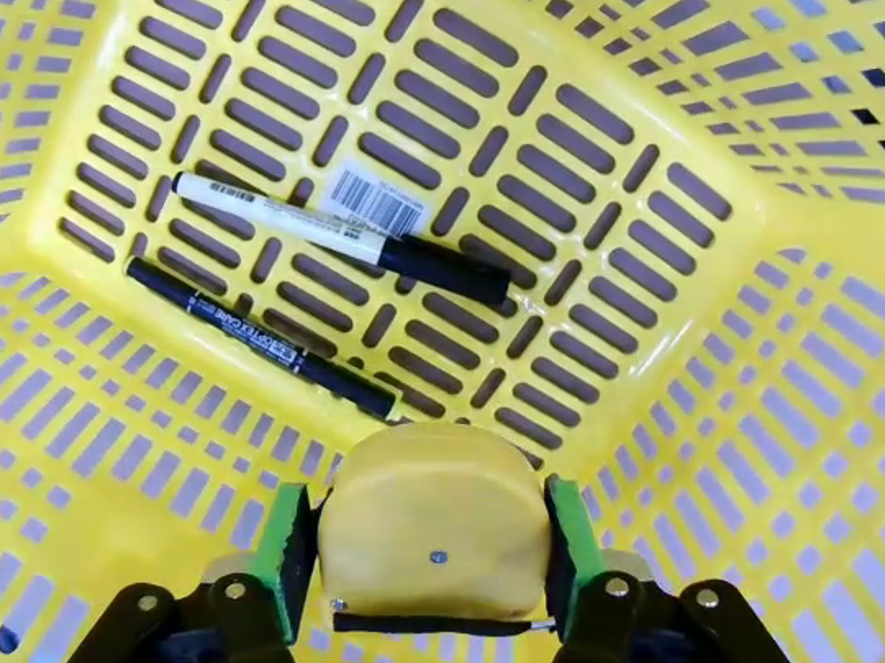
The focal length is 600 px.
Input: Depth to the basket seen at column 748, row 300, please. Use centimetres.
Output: 20.9
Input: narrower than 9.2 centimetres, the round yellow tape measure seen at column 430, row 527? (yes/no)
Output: Yes.
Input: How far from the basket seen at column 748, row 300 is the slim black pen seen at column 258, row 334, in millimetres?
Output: 197
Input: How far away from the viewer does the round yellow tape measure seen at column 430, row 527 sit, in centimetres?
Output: 12.1
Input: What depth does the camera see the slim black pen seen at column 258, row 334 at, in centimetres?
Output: 23.8
